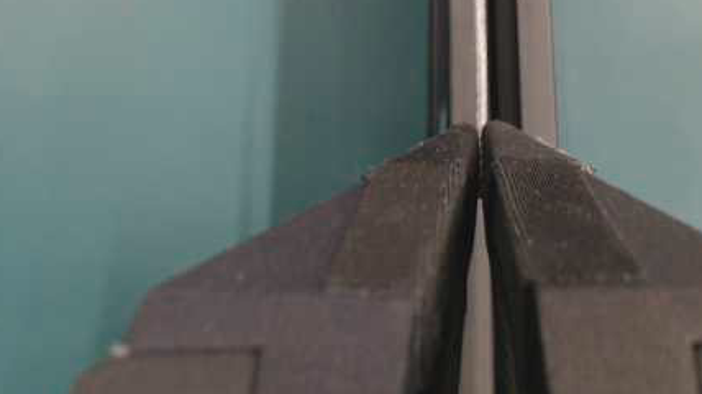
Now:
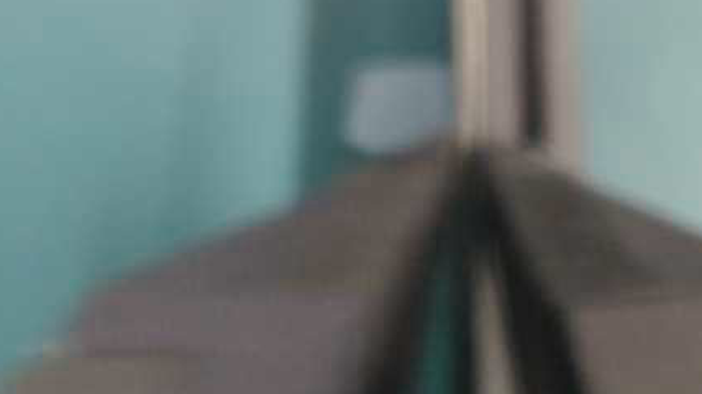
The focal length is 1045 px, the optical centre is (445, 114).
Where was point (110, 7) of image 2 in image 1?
[66, 204]
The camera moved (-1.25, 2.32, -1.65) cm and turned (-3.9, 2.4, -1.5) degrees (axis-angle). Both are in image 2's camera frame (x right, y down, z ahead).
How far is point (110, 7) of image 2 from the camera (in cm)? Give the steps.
In image 1: (66, 204)
Lens distortion: small
Without the rotation = (66, 204) rotated by (3.9, -2.4, 1.5) degrees = (16, 123)
Disparity in y = 123 − 7 = 116 px
Pixels from centre = 123 − 114 = 9 px
Depth = (focal length × move down − pixels from centre × move ahead) ÷ disparity = (1045 × 2.32 − 9 × (-1.65)) ÷ 116 = (2424.4 − (-14.85)) ÷ 116 = 2439.25 ÷ 116 = 21.0 cm
